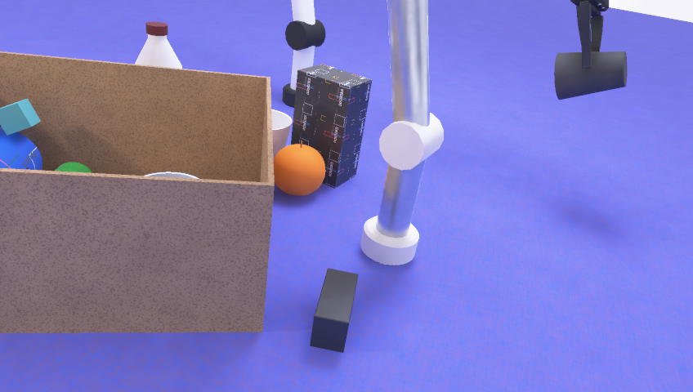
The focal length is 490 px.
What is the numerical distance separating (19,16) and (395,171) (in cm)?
133.9

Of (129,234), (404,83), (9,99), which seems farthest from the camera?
(9,99)

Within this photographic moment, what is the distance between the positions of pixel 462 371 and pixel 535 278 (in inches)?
8.41

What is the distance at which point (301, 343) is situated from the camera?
49.3 centimetres

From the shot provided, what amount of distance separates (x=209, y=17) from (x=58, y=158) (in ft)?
3.845

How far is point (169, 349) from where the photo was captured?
0.464 meters

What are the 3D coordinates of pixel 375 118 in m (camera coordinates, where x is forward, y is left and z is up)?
(1.079, -0.063, 0.170)

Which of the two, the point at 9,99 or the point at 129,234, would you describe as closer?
the point at 129,234

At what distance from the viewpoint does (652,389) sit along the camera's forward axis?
50.7 centimetres

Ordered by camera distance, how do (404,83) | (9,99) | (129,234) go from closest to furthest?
(129,234) < (404,83) < (9,99)

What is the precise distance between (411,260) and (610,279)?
0.276m

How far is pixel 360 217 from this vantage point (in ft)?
2.345

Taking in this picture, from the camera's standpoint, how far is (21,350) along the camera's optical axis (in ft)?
1.444

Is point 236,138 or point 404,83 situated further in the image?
point 236,138

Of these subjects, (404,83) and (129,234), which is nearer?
(129,234)

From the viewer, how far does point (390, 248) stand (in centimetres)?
60.8

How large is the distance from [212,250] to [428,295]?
0.270 meters

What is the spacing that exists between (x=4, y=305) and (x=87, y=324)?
69 millimetres

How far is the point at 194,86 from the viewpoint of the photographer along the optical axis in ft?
2.157

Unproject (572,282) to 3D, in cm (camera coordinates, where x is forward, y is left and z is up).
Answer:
(64.9, -29.6, -11.4)

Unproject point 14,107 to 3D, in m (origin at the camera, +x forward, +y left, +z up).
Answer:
(0.583, 0.391, 0.104)

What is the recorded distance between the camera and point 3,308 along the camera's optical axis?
0.439 m

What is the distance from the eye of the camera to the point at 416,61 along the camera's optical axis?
522mm
